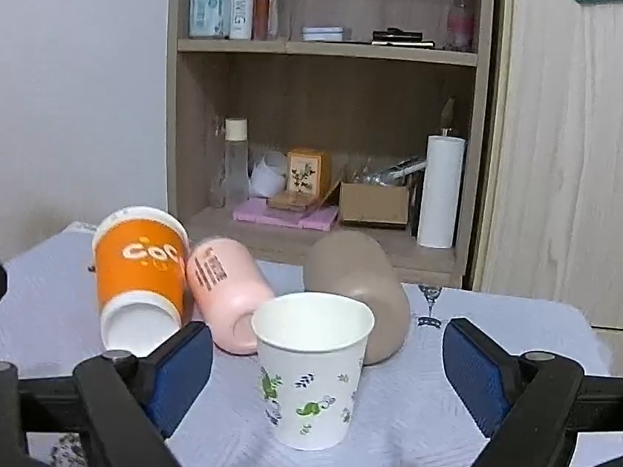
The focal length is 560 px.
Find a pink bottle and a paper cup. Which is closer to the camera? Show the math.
Pink bottle: pixel (226, 281), depth ≈ 40.8 cm
Paper cup: pixel (317, 388), depth ≈ 29.8 cm
Depths: 29.8 < 40.8
Closer: paper cup
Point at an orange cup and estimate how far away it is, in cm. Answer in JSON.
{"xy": [139, 244], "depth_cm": 43.2}
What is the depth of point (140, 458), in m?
0.063
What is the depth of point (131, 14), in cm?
120.2
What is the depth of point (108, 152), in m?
1.311
